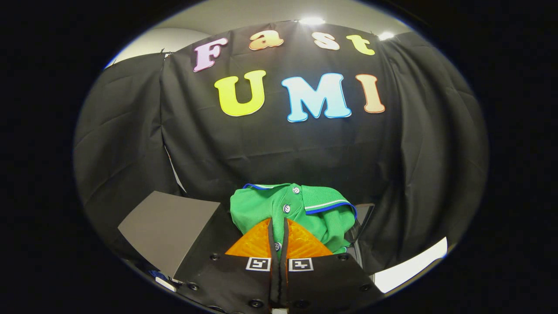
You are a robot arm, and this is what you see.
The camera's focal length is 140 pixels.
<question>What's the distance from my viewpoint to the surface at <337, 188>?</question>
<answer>around 86.9 centimeters</answer>
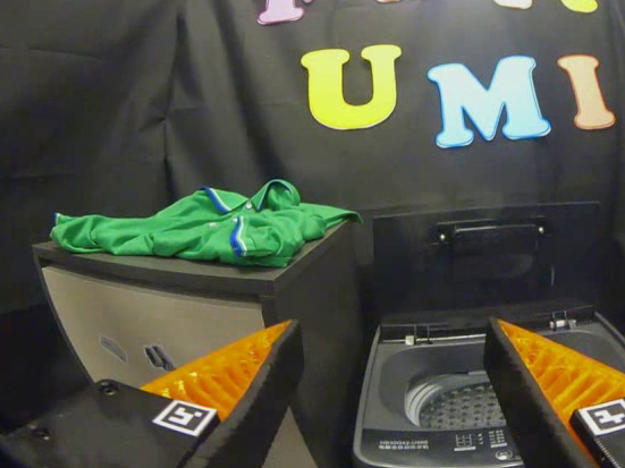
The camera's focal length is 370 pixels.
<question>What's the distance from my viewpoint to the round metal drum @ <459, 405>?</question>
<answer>around 47.3 centimeters</answer>
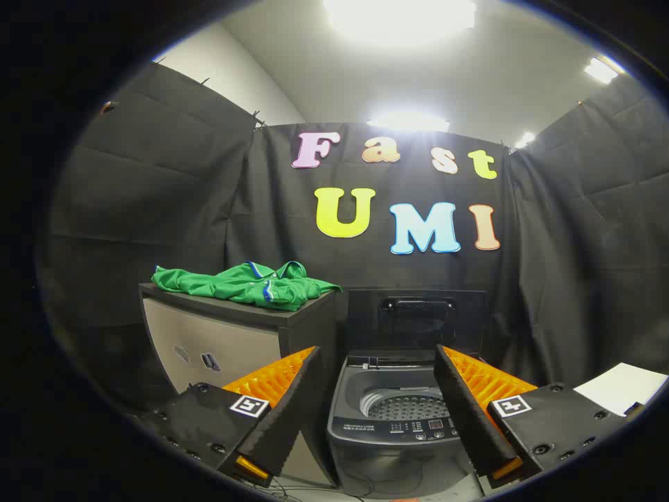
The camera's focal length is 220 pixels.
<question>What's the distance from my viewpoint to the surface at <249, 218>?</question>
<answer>around 113.3 centimeters</answer>
